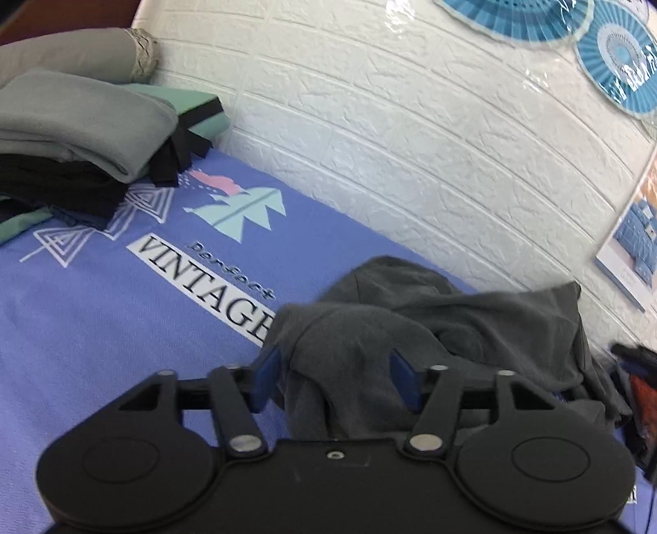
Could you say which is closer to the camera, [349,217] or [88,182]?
[88,182]

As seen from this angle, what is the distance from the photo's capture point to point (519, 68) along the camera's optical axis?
0.304 meters

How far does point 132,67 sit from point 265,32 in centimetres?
27.0

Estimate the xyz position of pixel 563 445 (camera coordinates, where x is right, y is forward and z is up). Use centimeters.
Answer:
(5.2, 4.8, -3.7)

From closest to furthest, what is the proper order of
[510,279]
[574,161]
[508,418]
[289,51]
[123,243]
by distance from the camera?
[508,418] → [123,243] → [574,161] → [289,51] → [510,279]

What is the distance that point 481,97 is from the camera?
1.147 feet

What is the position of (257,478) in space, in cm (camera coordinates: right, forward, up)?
(-1.5, 4.9, -3.8)

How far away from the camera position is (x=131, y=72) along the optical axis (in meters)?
0.384

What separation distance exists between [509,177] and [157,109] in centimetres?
48.4

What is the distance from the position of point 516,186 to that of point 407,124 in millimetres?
193

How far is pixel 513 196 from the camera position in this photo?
1.328 ft

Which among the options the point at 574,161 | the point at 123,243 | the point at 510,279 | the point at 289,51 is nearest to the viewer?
the point at 123,243

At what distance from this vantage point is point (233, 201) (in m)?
0.359

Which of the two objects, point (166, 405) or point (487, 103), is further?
point (487, 103)

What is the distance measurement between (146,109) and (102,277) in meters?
0.188

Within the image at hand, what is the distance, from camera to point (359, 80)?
1.291ft

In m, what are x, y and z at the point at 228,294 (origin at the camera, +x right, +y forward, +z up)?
(-0.091, 0.245, -0.010)

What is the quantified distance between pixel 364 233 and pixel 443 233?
138 mm

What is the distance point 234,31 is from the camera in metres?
0.391

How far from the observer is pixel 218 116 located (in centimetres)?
41.2

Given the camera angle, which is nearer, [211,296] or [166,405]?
[166,405]

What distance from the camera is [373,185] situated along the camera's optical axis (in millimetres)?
471

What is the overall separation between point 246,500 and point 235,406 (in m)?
0.034
